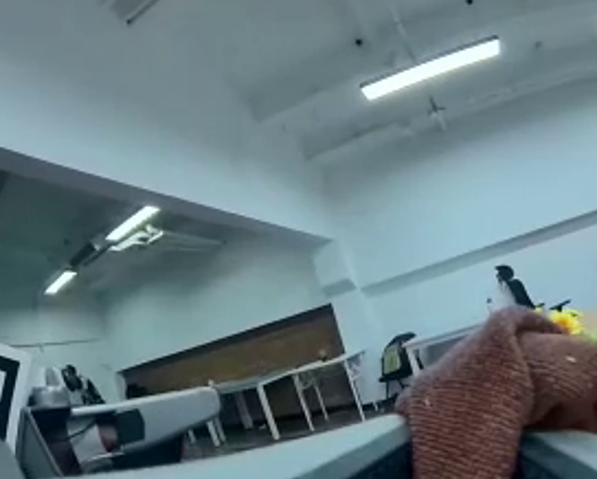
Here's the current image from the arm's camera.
The spot at (286, 75) further away than the spot at (174, 348)?
A. Yes
B. No
Answer: B.
The spot at (435, 216) further away than the spot at (185, 368)?
A. Yes
B. No
Answer: B.
The spot at (508, 143) further away than the spot at (391, 179)?
A. No
B. Yes
Answer: A.
Camera distance of the spot at (451, 229)?
A. 5.9 metres
B. 3.5 metres
Answer: B.
